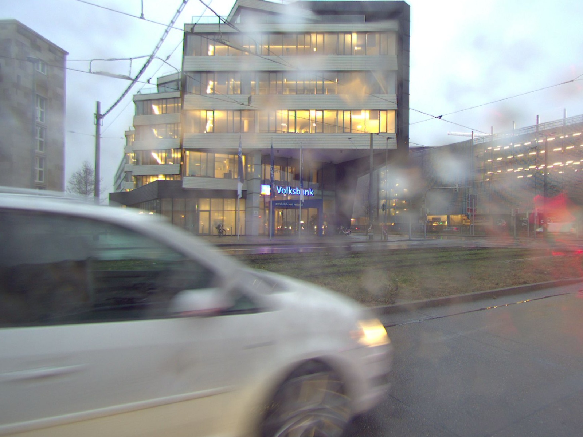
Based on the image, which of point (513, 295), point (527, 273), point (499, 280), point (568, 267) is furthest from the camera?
point (568, 267)

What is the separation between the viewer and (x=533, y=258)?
525 inches

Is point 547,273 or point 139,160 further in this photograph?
point 139,160

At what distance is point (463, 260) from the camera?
40.4 feet

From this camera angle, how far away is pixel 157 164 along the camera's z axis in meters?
55.0

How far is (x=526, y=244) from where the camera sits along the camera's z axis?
2160 centimetres

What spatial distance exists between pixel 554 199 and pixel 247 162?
229 feet

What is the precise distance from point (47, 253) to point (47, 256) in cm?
2

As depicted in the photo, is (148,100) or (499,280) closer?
(148,100)

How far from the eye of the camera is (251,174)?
36.3 meters

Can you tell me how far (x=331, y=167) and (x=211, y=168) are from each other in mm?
15008

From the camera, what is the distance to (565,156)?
70.5 metres

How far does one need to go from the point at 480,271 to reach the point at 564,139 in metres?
81.4

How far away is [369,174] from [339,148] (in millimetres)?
5787

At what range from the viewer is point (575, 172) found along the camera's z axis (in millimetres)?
69132

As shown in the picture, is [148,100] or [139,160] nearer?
[148,100]

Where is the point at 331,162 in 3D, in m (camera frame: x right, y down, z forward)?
(4.87, -6.47, 43.22)

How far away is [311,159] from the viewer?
4209 cm

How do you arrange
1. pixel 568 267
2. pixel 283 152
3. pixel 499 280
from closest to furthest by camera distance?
pixel 499 280
pixel 568 267
pixel 283 152

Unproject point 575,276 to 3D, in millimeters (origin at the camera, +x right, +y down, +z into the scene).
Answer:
(7733, 1506, 9237)

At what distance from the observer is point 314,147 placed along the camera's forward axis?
116ft

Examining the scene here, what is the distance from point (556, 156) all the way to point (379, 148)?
2363 inches

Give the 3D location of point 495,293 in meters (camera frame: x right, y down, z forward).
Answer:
(4.30, 1.52, 7.28)
